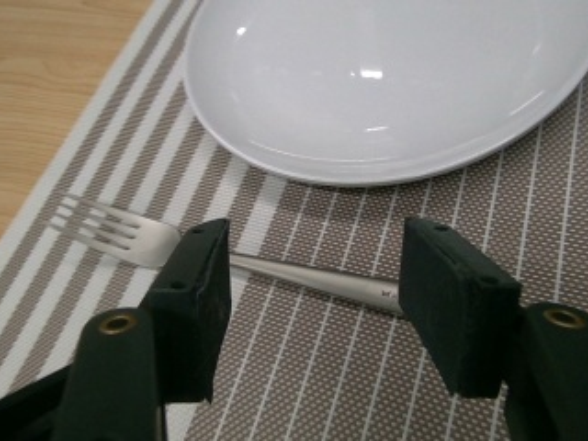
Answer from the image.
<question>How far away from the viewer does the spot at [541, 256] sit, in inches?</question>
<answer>Approximately 6 inches.</answer>
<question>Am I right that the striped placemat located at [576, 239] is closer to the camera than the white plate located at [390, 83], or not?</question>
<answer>Yes.</answer>
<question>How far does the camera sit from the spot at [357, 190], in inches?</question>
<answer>Approximately 7 inches.</answer>
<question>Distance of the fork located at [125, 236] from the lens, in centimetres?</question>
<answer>Approximately 19 centimetres.</answer>
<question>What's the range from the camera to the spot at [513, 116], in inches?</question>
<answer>Approximately 6 inches.</answer>
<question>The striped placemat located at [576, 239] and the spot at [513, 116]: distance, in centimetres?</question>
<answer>Approximately 5 centimetres.</answer>
